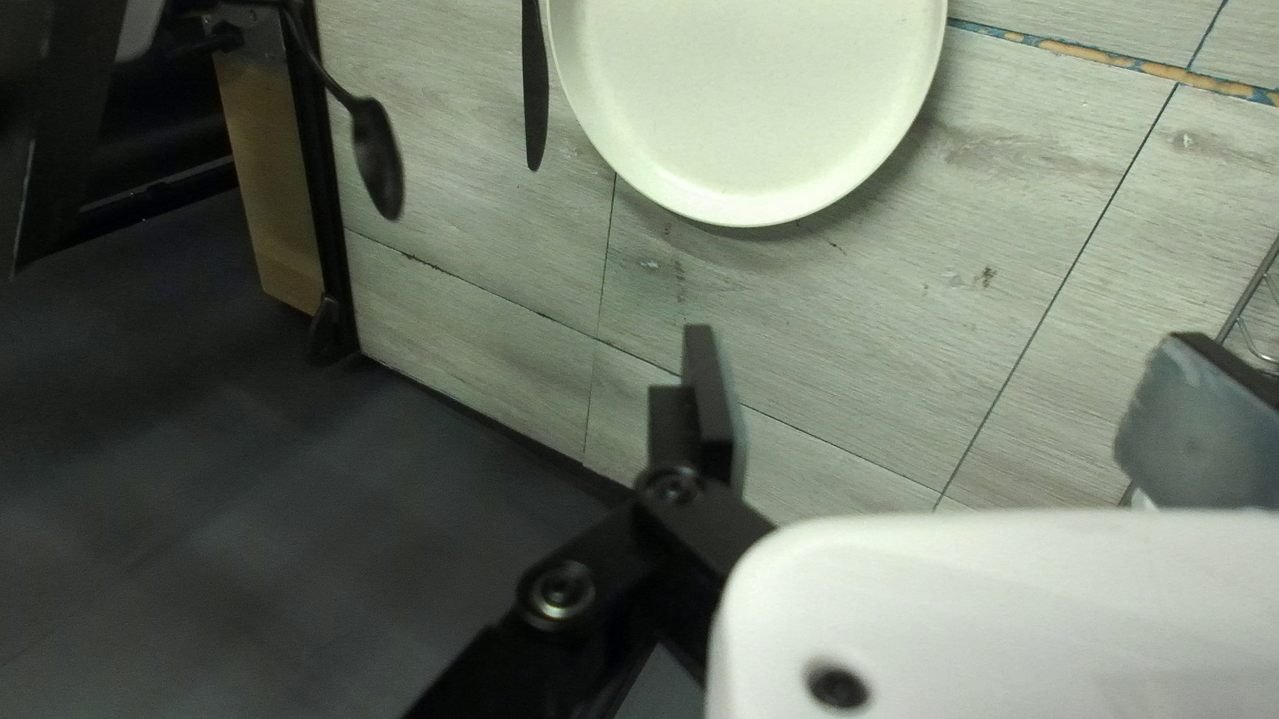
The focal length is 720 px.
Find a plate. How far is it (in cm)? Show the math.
Location: (748, 98)
Edge pixels: (575, 113), (916, 113)
Apparent span = 916 - 575 = 341 px
Physical span ~ 22.9 cm
Distance = focal length * physical span / apparent span = 720 * 22.9 / 341 = 48.4 cm
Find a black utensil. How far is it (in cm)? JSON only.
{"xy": [530, 43], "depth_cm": 52.5}
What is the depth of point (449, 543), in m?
0.728
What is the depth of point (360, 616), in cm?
65.8
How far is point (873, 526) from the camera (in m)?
0.080
